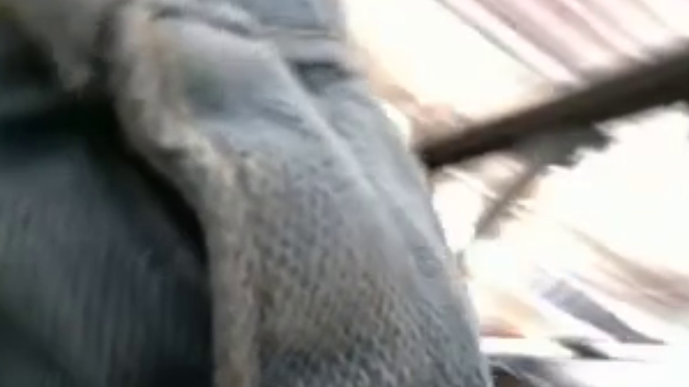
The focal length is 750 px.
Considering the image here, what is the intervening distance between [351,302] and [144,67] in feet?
0.10

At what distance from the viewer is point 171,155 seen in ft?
0.22

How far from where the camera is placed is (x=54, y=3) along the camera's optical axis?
0.235ft

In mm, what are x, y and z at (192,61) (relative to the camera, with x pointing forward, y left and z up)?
(71, 15, 13)

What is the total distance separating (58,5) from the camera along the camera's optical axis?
2.81 inches

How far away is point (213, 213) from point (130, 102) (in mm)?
14

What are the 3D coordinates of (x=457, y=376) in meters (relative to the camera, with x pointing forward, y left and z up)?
(0.071, -0.010, -0.017)

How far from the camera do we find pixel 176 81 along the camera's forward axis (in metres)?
0.07

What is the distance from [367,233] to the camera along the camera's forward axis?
0.230 feet

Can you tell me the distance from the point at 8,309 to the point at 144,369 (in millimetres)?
15

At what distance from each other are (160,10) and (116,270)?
0.03m

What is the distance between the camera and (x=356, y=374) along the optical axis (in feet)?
0.21

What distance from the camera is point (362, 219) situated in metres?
0.07

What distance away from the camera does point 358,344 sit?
66mm

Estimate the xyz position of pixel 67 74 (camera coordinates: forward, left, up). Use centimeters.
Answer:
(7.1, 2.7, 1.2)

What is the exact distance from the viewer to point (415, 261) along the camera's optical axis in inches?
2.90
